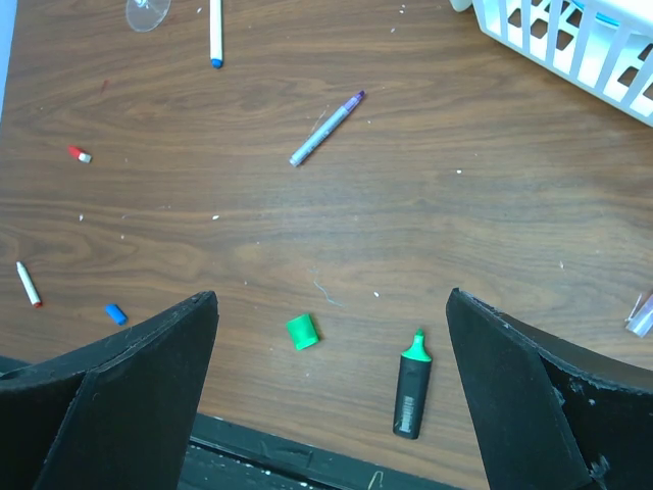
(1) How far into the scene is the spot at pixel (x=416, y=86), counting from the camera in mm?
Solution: 394 mm from the camera.
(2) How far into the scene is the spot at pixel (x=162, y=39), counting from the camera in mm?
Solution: 528 mm from the camera.
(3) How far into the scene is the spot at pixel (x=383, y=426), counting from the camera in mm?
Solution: 381 mm from the camera.
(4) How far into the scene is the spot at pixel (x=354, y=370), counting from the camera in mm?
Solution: 395 mm from the camera.
